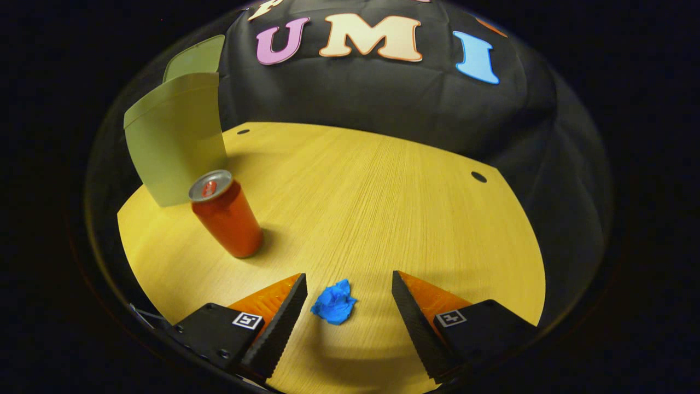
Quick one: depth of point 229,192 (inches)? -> 5.4 inches
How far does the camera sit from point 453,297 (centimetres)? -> 9.4 centimetres
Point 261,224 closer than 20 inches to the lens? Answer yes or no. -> yes
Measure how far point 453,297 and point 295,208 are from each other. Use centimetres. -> 23.5 centimetres
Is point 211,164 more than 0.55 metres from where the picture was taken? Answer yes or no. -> no
